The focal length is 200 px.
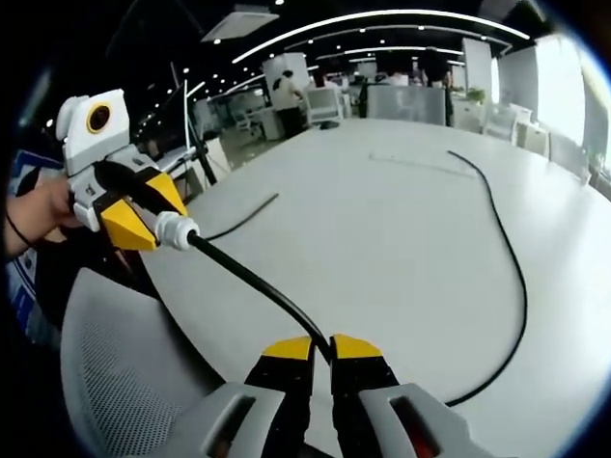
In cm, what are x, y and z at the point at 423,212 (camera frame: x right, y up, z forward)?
(20.1, 3.0, 30.9)

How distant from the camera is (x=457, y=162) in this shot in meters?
0.435

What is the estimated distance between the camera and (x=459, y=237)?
0.246 meters

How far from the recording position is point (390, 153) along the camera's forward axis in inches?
21.03

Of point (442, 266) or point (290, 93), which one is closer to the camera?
point (442, 266)

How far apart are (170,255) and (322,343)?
1.390ft

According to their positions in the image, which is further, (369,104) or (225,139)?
(225,139)

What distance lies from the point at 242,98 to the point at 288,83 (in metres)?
2.265

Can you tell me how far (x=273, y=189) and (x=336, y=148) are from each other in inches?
11.38

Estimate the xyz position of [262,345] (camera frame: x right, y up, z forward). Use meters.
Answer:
(-0.051, -0.131, 0.200)

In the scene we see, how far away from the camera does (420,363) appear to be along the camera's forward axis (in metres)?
0.143

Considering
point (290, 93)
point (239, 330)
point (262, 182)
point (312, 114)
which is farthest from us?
point (290, 93)

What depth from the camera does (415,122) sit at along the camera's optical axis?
0.841 metres

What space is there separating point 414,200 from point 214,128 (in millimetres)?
5614

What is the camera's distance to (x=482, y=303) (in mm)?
161

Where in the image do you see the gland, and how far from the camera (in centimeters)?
(174, 231), 9.7 centimeters

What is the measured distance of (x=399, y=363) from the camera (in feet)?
0.492

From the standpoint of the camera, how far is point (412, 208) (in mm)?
324

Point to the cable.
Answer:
(252, 283)
